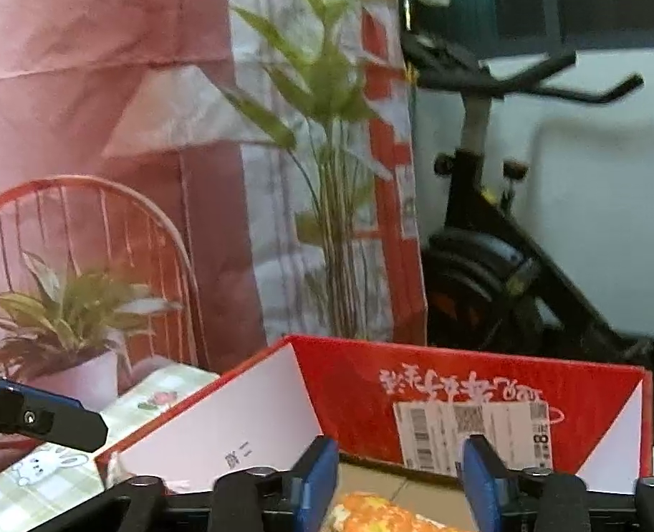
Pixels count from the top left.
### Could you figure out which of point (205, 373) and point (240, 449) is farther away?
Point (205, 373)

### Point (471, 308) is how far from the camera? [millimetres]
Around 1152 mm

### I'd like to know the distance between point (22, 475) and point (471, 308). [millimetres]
Around 945 mm

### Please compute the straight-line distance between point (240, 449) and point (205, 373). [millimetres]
Around 356 mm

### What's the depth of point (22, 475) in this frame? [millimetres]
Around 503 mm

